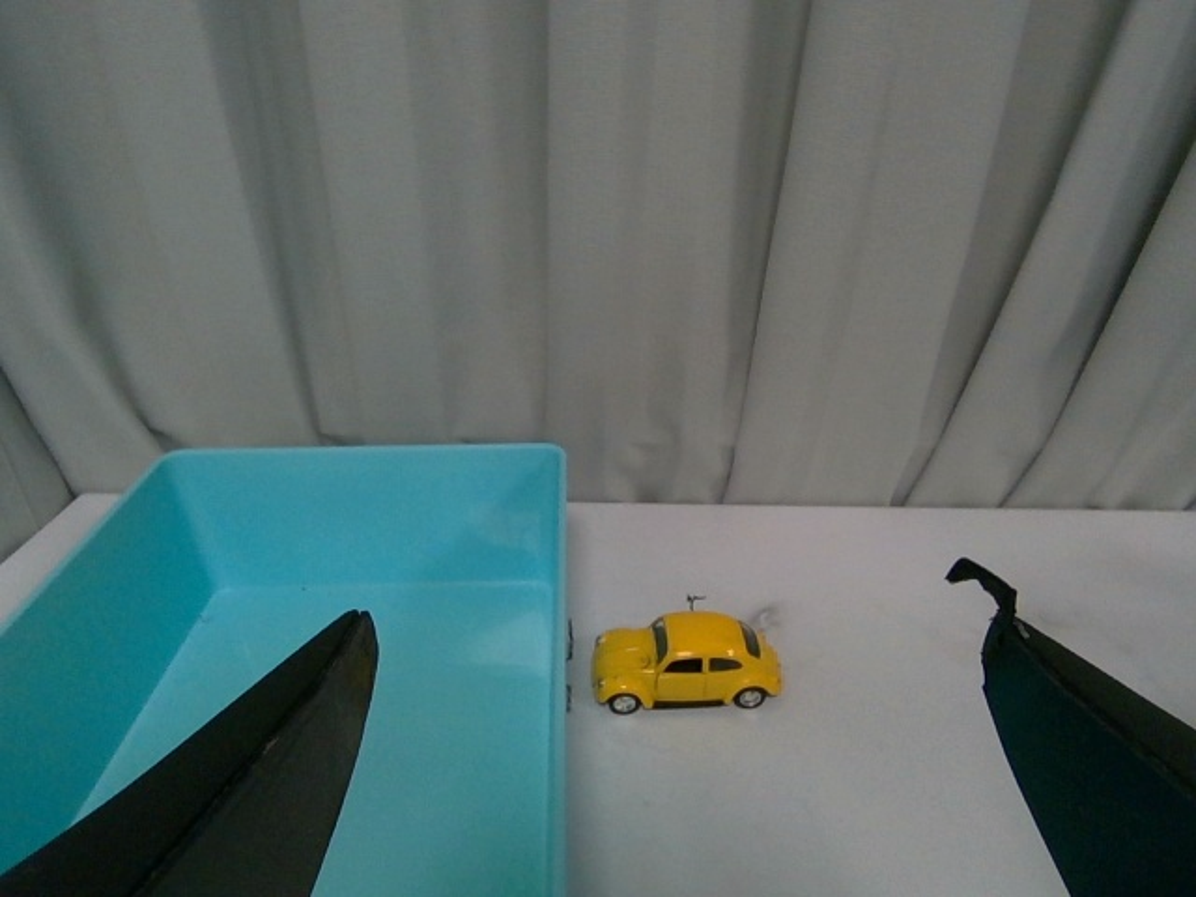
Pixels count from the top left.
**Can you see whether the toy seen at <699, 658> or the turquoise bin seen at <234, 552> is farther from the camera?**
the turquoise bin

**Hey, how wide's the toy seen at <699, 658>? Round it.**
approx. 5 cm

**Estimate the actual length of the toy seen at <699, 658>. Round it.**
approx. 10 cm

